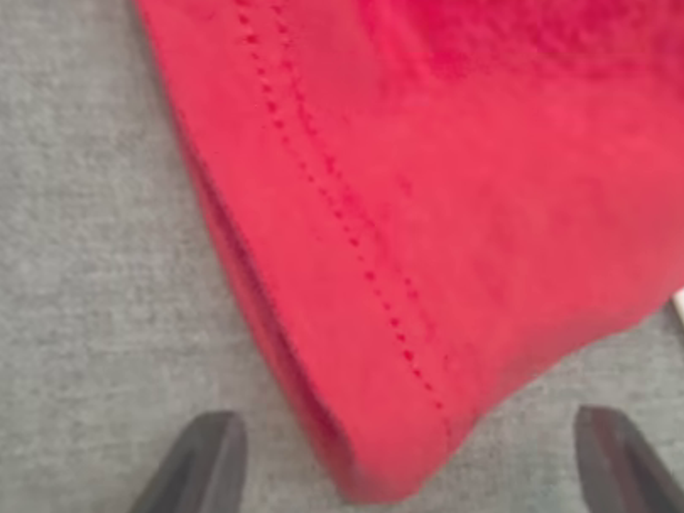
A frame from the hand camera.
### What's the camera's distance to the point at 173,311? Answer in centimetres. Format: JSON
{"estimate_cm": 10.9}

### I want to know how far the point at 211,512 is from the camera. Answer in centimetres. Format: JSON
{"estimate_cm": 8.6}

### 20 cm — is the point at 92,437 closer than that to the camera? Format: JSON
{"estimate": true}

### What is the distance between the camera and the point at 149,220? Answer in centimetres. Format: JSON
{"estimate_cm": 11.1}

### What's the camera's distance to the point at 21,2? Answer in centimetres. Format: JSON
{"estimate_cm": 11.6}

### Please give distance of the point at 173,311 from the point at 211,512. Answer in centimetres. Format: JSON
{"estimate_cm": 3.1}

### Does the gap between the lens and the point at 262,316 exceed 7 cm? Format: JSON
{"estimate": true}

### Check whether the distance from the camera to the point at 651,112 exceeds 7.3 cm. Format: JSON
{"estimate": true}

